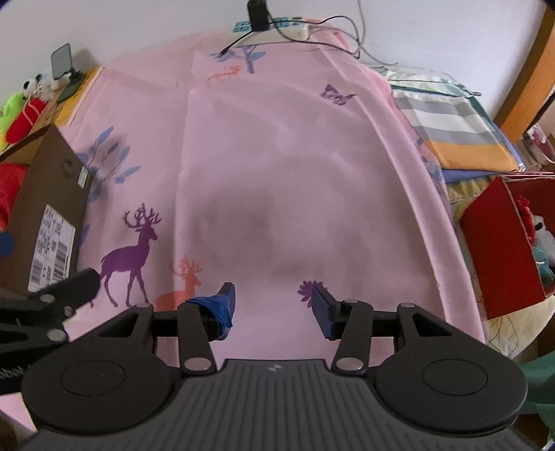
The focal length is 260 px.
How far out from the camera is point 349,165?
0.273 meters

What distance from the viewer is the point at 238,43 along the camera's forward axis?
0.414 m

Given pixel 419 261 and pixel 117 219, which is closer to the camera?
pixel 419 261

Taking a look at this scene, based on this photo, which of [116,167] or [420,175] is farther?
[116,167]

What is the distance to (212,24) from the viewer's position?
45.5cm

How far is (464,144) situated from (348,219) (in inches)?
15.44

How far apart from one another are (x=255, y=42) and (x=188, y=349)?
53.2 cm

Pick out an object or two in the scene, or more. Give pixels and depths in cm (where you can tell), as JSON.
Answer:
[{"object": "bare sheet", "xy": [278, 173], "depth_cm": 27.1}, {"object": "red box", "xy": [500, 243]}]

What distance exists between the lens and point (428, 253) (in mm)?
223

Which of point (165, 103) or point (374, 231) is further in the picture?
point (165, 103)

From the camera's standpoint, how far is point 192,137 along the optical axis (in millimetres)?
305

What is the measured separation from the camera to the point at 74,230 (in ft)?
0.790

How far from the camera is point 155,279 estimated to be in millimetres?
227

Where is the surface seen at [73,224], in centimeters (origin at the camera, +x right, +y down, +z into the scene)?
(-24.3, -0.4, 23.9)

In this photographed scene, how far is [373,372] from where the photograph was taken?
5.9 centimetres

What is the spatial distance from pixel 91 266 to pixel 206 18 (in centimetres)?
57.1

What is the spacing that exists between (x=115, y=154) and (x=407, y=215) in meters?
0.381

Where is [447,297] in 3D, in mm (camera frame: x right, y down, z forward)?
(165, 67, 204)
